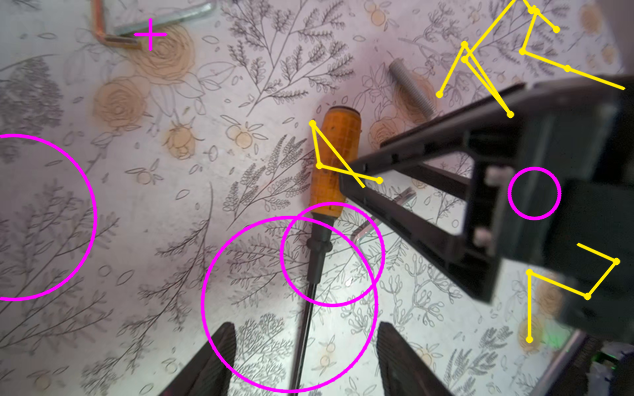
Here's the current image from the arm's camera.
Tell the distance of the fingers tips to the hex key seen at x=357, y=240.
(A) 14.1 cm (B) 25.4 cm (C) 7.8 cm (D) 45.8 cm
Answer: C
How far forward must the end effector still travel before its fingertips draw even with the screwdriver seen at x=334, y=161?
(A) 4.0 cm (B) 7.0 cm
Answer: B
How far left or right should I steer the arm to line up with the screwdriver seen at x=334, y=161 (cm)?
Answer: right 1.8 cm
